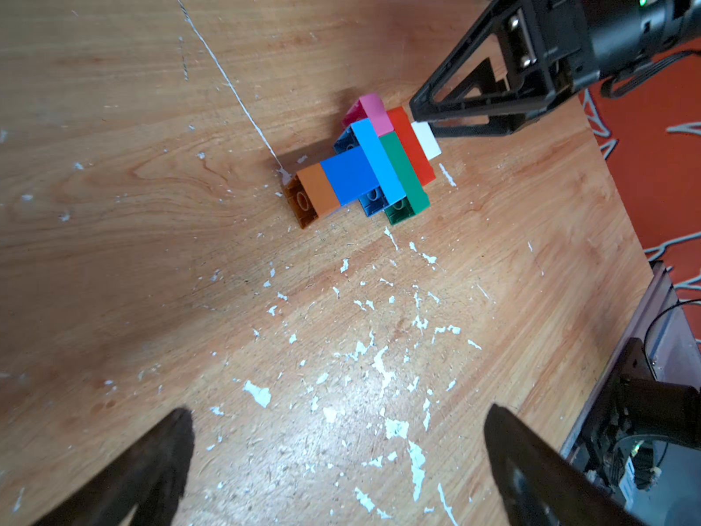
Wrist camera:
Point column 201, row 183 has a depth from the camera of 18.7 centimetres.
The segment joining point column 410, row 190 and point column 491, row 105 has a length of 7.4 centimetres.
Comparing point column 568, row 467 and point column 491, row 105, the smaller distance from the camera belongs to point column 568, row 467.
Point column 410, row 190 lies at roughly 23.0 centimetres from the camera.
